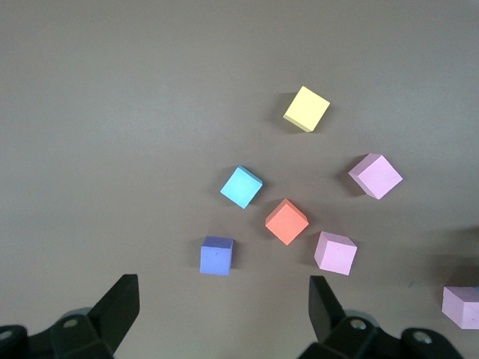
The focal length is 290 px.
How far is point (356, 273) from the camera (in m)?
0.64
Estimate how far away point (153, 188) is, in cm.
63.9
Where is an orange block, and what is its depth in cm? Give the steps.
Pixel: (287, 222)
Edges: (275, 234), (298, 209)
Apparent size = sqrt((298 - 275)**2 + (234 - 209)**2) = 34 px
Real size ~ 6.7 cm
Depth = focal length * real size / apparent size = 290 * 6.7 / 34 = 57.1 cm
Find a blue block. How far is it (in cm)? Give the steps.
Pixel: (243, 185)
Edges: (232, 200), (251, 173)
Apparent size = sqrt((251 - 232)**2 + (200 - 173)**2) = 33 px
Real size ~ 6.6 cm
Depth = focal length * real size / apparent size = 290 * 6.6 / 33 = 58.0 cm
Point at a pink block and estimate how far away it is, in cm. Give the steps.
Pixel: (461, 299)
Edges: (460, 287), (460, 327)
Apparent size = 327 - 287 = 40 px
Real size ~ 8.0 cm
Depth = focal length * real size / apparent size = 290 * 8.0 / 40 = 58.0 cm
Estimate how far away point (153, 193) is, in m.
0.64
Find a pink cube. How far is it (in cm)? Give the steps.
Pixel: (373, 173)
Edges: (362, 160), (388, 190)
Apparent size = sqrt((388 - 362)**2 + (190 - 160)**2) = 40 px
Real size ~ 7.6 cm
Depth = focal length * real size / apparent size = 290 * 7.6 / 40 = 55.1 cm
